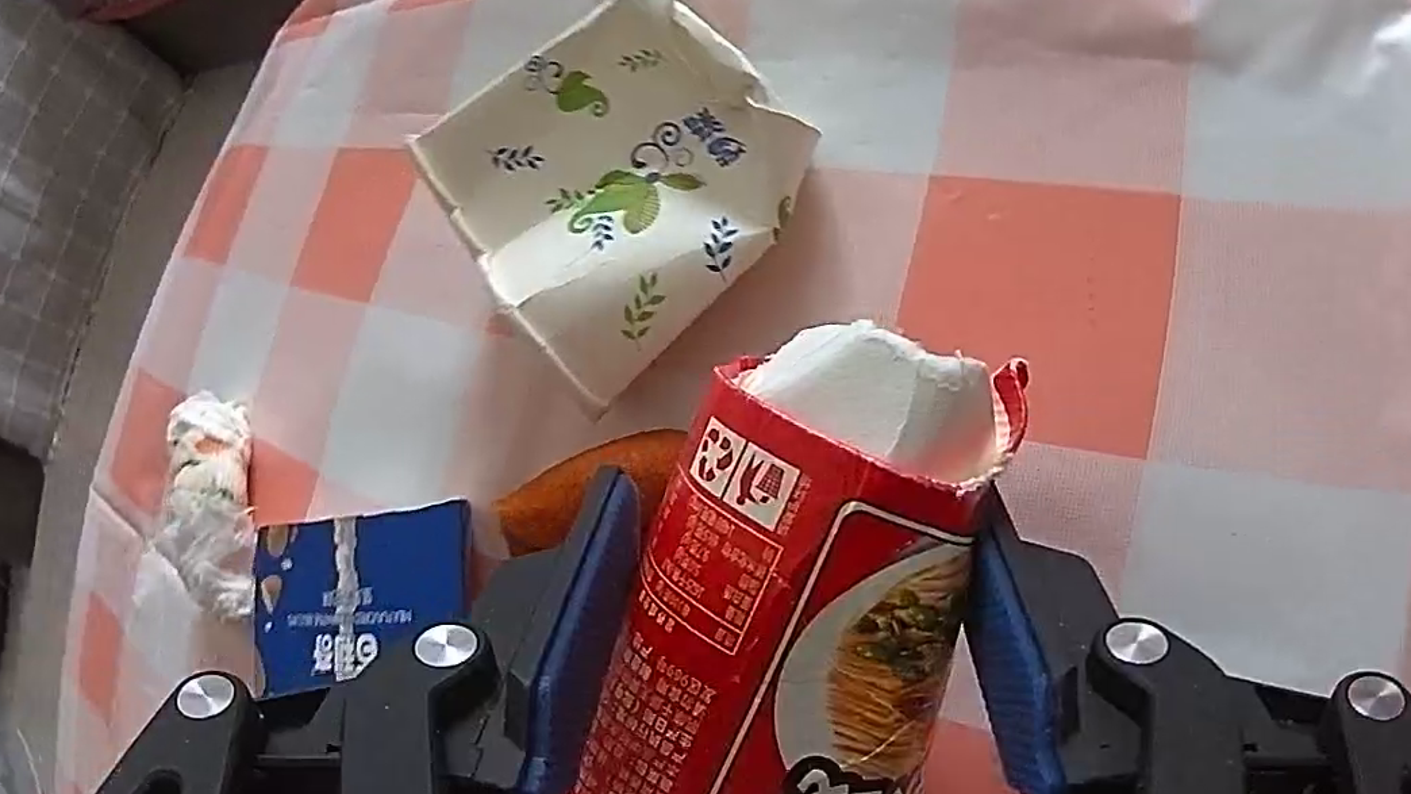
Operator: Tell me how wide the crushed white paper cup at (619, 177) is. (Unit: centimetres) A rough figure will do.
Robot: 7
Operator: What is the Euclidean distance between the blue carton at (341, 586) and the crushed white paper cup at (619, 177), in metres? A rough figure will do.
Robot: 0.13
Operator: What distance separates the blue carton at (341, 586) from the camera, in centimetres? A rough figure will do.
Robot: 18
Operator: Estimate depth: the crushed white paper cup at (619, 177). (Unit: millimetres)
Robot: 188
